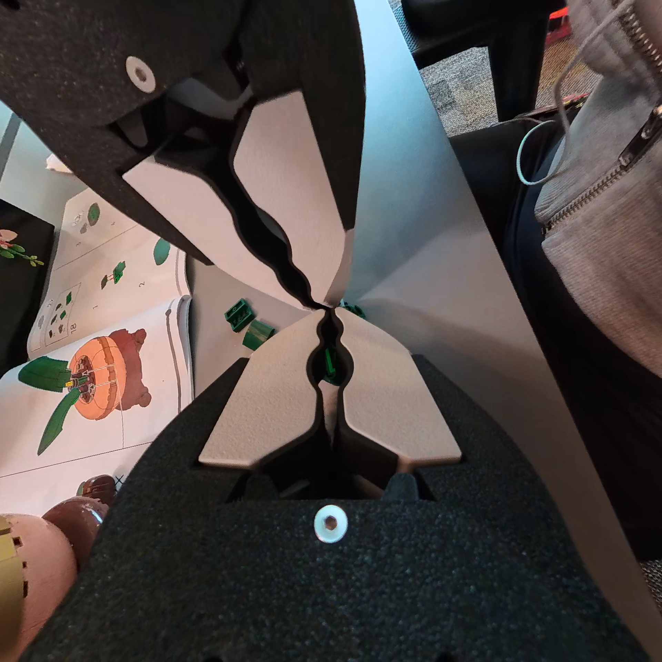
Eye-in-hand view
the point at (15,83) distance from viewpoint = 6.5 cm
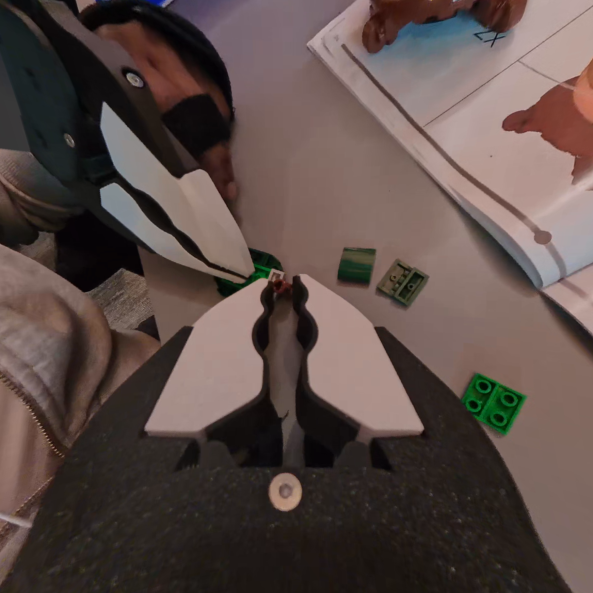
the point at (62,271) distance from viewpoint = 32.0 cm
